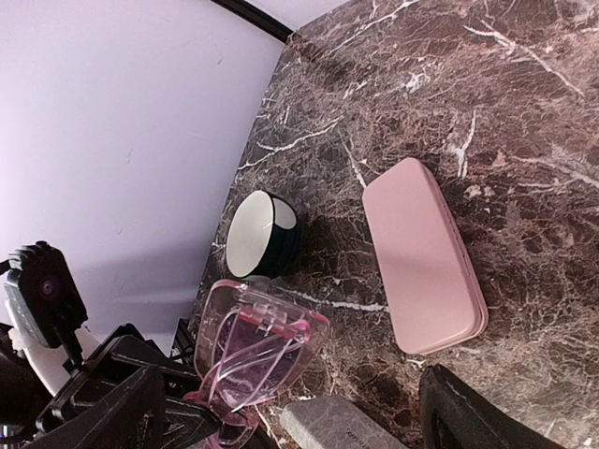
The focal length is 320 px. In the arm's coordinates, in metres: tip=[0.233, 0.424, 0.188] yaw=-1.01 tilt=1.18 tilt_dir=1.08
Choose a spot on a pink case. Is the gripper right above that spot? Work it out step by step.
Pink case: at (437, 309)
Spot straight below the gripper: (479, 366)
Gap right in the picture: about -0.016 m
Gap up in the picture: about 0.046 m
Picture right, in the arm's axes = (cos(yaw), sin(yaw)) = (cos(-1.01), sin(-1.01)) = (0.532, -0.847)
Picture up, in the arm's axes = (-sin(yaw), cos(yaw)) = (0.847, 0.532)
Move = gap right * picture right + gap up * picture up = -0.016 * (0.532, -0.847) + 0.046 * (0.847, 0.532) = (0.030, 0.038) m
Target = tip + move = (0.233, 0.424) + (0.030, 0.038) = (0.263, 0.462) m
Length of the move = sqrt(0.030^2 + 0.038^2) = 0.048 m
Lined up (within 0.02 m)? 0.048 >= 0.02, so no
